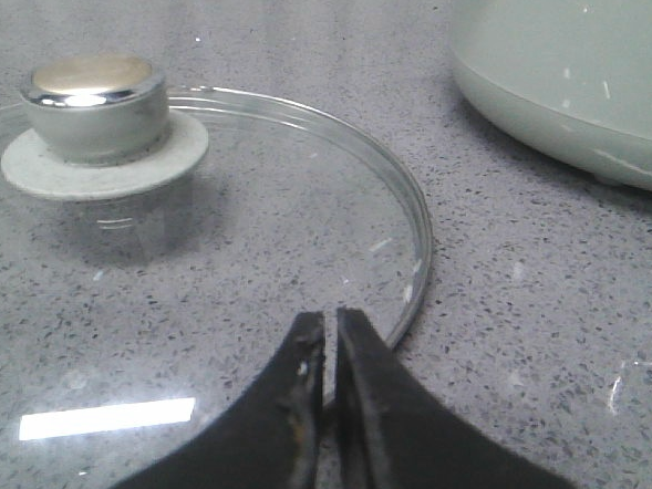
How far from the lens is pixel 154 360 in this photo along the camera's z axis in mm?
169

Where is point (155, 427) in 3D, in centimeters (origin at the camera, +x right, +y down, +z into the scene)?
(-4.6, 4.9, 15.2)

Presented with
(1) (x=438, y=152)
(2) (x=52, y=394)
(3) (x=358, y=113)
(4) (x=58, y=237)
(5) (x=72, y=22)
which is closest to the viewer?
(2) (x=52, y=394)

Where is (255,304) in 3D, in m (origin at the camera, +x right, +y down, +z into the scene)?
(-0.024, 0.021, 0.190)

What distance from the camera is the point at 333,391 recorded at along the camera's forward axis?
10.9 centimetres

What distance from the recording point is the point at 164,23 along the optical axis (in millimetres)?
449

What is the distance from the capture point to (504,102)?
258 millimetres

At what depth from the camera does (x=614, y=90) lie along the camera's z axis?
0.214 meters

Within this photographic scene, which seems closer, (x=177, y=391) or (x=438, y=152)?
(x=177, y=391)

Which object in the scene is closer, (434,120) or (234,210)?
(234,210)

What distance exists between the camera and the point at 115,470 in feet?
0.464

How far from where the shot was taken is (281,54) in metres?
0.398

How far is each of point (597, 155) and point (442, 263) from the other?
8.7 cm

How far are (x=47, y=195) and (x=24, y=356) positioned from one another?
0.053 m

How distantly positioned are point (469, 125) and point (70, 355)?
239mm

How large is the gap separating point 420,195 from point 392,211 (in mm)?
18

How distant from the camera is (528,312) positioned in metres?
0.194
